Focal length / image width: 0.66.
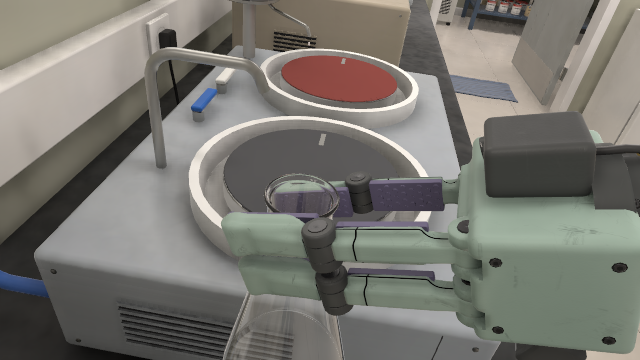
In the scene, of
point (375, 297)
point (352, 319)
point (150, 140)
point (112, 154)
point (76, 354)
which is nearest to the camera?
point (375, 297)

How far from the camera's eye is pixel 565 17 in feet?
10.735

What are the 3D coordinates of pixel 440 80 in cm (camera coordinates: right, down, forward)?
(35.8, -29.5, 126.6)

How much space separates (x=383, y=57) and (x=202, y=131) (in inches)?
21.87

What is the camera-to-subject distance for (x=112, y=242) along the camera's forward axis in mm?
397

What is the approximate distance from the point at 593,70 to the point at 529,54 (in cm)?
87.4

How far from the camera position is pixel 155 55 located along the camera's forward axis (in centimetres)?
42.2

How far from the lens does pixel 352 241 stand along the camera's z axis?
174mm

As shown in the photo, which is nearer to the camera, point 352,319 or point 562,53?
point 352,319

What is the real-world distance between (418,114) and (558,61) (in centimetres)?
315.9

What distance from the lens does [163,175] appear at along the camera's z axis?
0.490m

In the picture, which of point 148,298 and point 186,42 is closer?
point 148,298

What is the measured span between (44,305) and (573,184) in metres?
0.566

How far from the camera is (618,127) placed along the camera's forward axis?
9.002 feet

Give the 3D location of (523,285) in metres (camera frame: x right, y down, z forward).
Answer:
(0.071, 0.037, 0.149)

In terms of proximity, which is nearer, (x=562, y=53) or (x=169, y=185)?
(x=169, y=185)

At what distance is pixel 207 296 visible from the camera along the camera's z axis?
376 millimetres

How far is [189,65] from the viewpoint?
3.679ft

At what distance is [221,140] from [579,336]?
0.434 metres

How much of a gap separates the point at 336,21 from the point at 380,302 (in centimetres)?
87.4

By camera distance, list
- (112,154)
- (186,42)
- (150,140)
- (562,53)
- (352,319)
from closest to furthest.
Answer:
(352,319), (150,140), (112,154), (186,42), (562,53)

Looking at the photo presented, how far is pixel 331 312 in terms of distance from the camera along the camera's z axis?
19.5 cm

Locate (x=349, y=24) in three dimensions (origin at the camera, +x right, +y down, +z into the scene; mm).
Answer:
(66, -349, 957)
